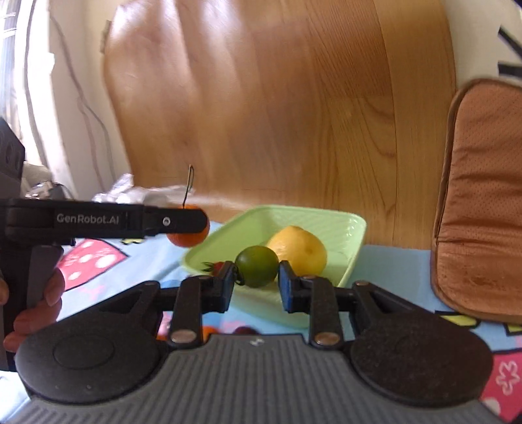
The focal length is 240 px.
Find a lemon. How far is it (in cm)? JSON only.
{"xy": [294, 245], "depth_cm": 23.3}
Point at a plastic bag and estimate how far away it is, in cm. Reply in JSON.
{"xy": [124, 192], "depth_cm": 48.1}
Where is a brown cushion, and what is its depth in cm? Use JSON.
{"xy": [465, 222], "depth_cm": 23.9}
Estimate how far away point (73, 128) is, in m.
0.589
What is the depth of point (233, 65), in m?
0.330
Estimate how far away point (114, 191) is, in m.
0.498
